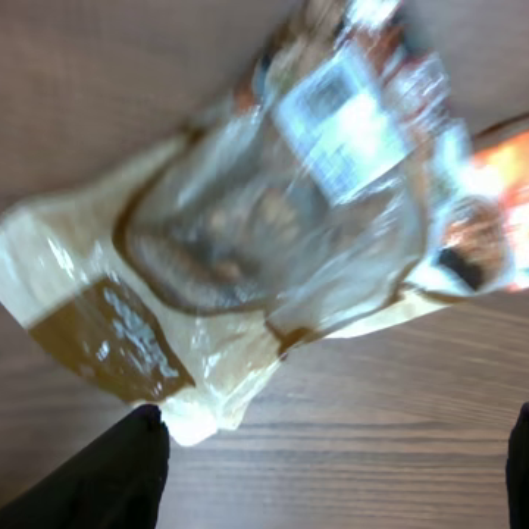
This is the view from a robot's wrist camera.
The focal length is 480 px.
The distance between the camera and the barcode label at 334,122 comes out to one hundred ninety-six millimetres.
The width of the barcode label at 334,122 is forty millimetres.
